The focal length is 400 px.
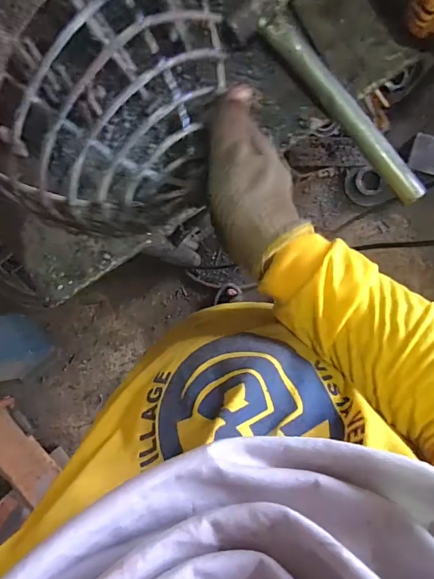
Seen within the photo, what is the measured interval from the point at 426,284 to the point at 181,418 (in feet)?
3.91

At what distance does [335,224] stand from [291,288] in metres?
1.04

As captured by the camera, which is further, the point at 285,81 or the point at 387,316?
the point at 285,81

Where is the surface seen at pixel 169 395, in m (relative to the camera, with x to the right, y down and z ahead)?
(-0.034, 0.078, 0.290)

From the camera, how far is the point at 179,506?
0.569 feet

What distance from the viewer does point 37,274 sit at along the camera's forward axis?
0.42 metres

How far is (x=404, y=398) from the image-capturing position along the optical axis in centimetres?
28.9

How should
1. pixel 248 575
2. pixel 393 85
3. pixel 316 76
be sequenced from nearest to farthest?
pixel 248 575 → pixel 316 76 → pixel 393 85

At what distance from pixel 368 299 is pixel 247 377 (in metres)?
0.11

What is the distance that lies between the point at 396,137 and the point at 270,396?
1.23 metres

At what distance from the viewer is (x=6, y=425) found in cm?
119.5

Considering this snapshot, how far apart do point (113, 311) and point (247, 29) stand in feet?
3.63

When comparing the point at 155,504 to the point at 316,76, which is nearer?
the point at 155,504

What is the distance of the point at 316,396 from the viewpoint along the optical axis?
28.6 cm

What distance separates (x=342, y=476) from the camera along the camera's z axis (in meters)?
0.17

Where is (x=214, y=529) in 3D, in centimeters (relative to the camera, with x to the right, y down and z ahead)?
(-0.1, 9.9, 16.0)

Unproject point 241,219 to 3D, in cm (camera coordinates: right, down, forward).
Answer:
(1.8, -5.1, 29.9)

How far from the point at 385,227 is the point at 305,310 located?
1076mm

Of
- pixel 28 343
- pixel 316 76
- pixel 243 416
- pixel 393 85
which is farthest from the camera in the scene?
pixel 28 343

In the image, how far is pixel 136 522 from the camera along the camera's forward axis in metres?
0.17

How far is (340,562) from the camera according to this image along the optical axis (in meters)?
0.14

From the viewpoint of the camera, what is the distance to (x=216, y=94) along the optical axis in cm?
30.0
